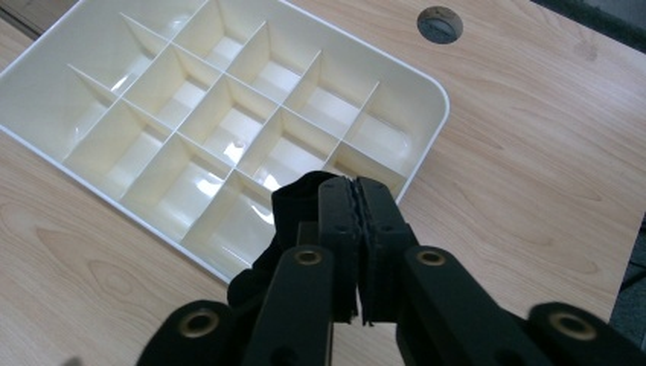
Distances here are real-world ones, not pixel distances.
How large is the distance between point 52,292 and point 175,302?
0.334 ft

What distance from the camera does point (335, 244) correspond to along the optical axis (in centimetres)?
7.6

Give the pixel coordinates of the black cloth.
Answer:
(293, 206)

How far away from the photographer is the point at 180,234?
0.919 feet

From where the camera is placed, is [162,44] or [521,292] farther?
[162,44]

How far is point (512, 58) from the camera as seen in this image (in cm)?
34.0

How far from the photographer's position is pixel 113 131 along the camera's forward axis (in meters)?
0.278

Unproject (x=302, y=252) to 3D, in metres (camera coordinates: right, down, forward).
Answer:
(-0.004, 0.015, 0.070)

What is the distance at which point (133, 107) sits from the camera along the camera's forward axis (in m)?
0.270

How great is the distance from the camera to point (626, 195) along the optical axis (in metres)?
0.300

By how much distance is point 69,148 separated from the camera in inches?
11.64

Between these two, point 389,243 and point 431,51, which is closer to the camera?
point 389,243

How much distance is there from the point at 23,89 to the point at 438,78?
0.355m

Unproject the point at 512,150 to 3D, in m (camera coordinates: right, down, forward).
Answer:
(0.179, -0.031, 0.311)

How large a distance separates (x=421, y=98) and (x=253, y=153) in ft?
0.463

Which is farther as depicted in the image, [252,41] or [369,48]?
[252,41]

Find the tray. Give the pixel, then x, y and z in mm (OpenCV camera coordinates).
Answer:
[427, 113], at (85, -56, 268)

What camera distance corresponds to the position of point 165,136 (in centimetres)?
30.2

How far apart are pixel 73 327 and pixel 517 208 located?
1.263 feet
